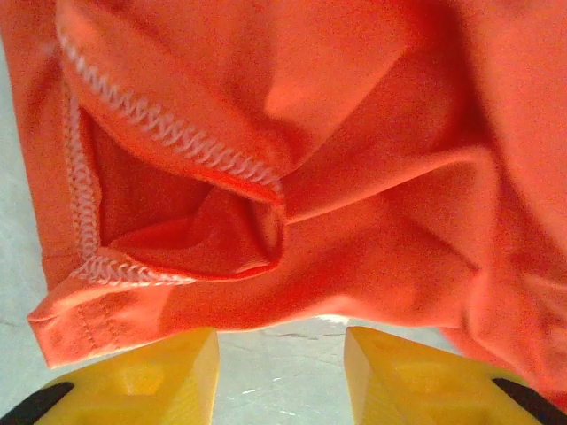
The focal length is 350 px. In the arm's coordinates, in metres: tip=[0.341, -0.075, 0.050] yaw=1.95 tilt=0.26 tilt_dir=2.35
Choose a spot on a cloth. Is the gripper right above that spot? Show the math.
Cloth: pixel (244, 166)
Where the gripper would land: (261, 290)
Error right in the image ≈ -0.006 m
Error up in the image ≈ 0.045 m
Image right, in the arm's axes = (cos(yaw), sin(yaw)) = (cos(1.95), sin(1.95)) = (-0.370, 0.929)
Image up, in the arm's axes = (-sin(yaw), cos(yaw)) = (-0.929, -0.370)
Move = error right × image right + error up × image up = -0.006 × (-0.370, 0.929) + 0.045 × (-0.929, -0.370) = (-0.040, -0.022) m
Target = tip + move = (0.341, -0.075) + (-0.040, -0.022) = (0.301, -0.097) m
Distance to move = √((-0.040)² + (-0.022)²) = 0.046 m
Lined up (within 0.02 m)? 0.046 ≥ 0.02, so no
